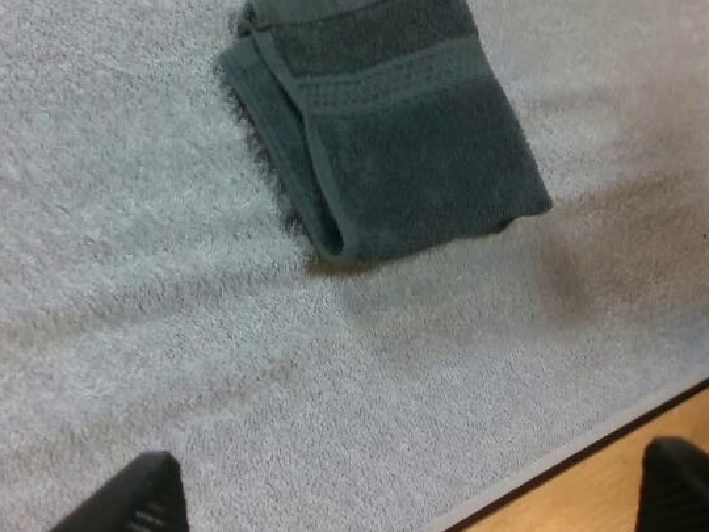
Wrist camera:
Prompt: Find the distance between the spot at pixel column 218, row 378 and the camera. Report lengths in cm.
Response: about 34.4 cm

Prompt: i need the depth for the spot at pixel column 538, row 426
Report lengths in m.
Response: about 0.418 m

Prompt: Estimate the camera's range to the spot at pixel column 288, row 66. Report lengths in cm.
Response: about 41.3 cm

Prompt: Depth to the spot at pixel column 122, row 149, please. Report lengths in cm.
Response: about 36.0 cm

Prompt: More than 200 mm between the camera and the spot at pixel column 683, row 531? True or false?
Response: false

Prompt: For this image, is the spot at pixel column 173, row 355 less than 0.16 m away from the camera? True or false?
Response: false

